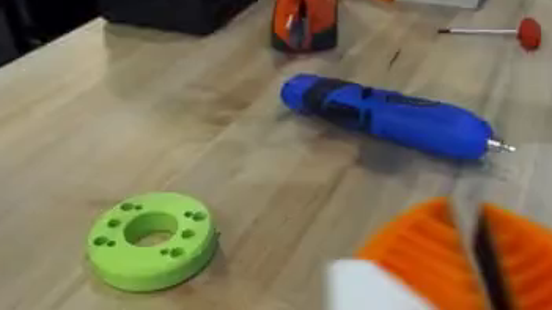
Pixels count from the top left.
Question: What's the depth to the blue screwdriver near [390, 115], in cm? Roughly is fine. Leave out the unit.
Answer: 50

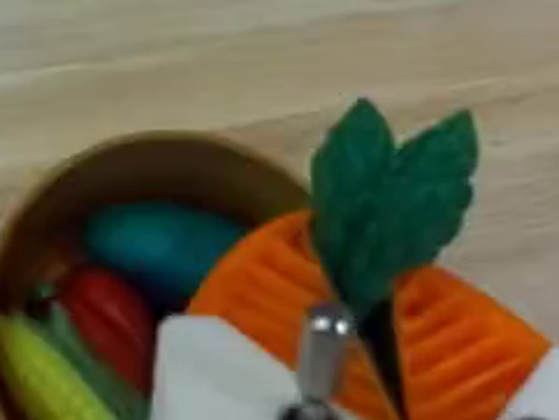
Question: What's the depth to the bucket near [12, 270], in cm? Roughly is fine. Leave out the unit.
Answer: 27

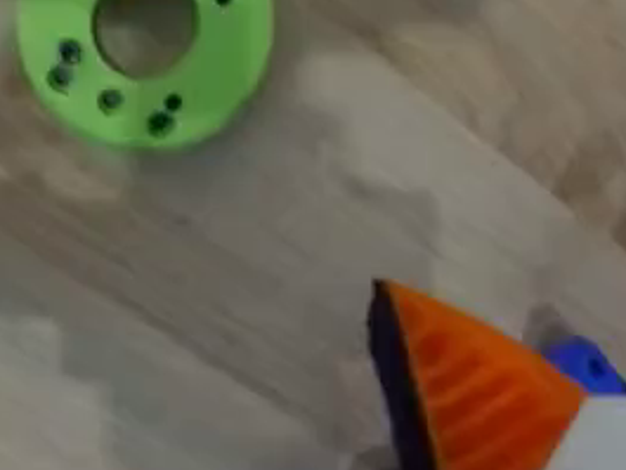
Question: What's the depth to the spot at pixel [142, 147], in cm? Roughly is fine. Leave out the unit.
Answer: 32

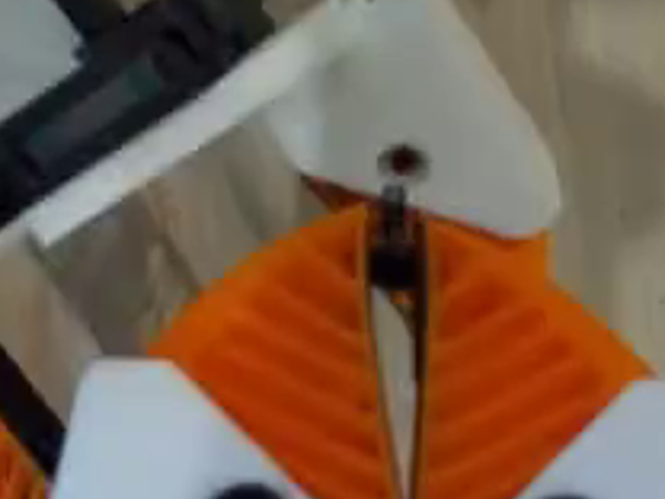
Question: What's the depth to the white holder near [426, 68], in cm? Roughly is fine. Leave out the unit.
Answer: 22

